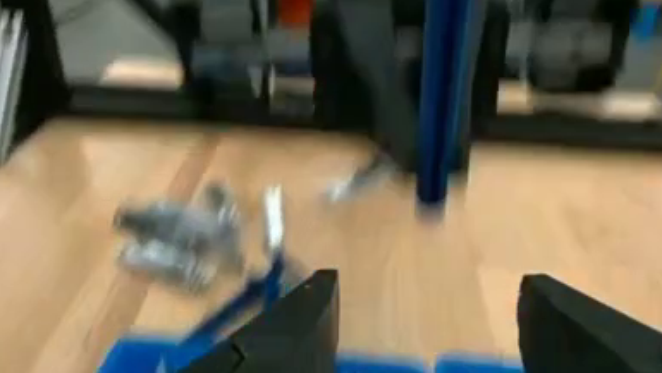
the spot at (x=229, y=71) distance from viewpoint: 23.0 centimetres.
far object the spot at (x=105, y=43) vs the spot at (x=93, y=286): The spot at (x=105, y=43).
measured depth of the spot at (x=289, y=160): 55.2 centimetres.
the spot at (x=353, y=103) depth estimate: 21.1 centimetres.
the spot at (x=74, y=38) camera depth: 305.2 centimetres.
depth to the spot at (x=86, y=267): 40.5 centimetres.
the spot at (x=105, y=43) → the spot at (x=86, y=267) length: 289.0 centimetres.
